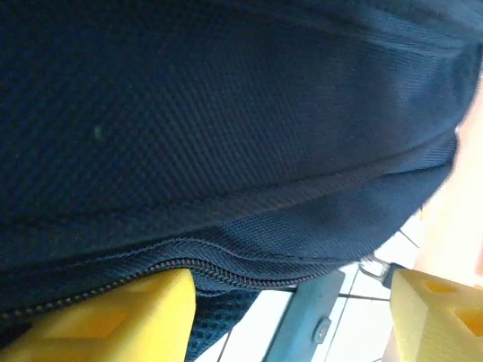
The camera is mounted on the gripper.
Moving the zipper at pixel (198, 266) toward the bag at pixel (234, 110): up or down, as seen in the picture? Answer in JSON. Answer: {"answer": "up"}
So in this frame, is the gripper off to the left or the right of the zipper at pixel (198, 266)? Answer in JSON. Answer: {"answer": "right"}
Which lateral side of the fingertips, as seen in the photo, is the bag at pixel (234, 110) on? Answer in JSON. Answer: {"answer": "left"}
